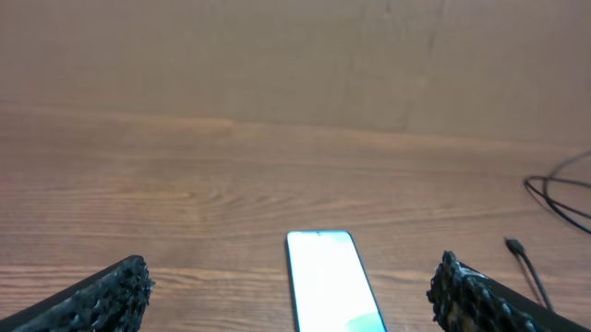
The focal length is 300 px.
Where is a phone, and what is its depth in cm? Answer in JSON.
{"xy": [335, 303], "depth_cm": 26.8}
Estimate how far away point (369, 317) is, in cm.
26.0
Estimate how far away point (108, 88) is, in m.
0.570
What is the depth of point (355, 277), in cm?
29.5
